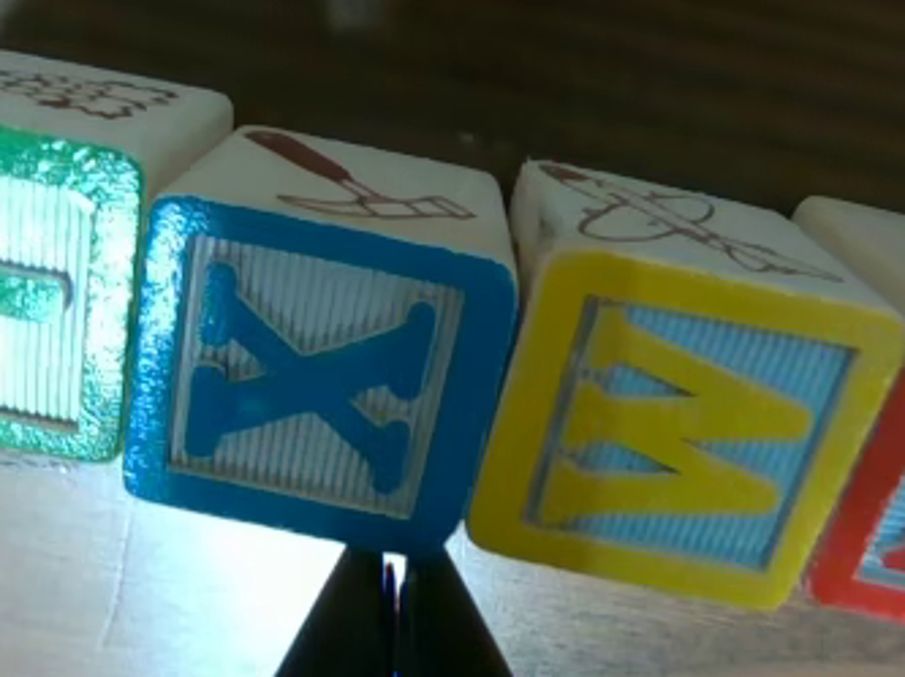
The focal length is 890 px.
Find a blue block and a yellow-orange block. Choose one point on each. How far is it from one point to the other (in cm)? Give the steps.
Blue block: pixel (322, 330), depth ≈ 7.1 cm
Yellow-orange block: pixel (707, 354), depth ≈ 7.1 cm
Gap in the image plane ≈ 3.1 cm
Depth gap = 7.1 - 7.1 = 0.0 cm
Total distance = sqrt(gap in the image plane^2 + depth gap^2) = sqrt(3.1^2 + 0.0^2) = 3.1 cm
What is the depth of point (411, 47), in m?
0.094
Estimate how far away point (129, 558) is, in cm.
12.1
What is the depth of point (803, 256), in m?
0.079
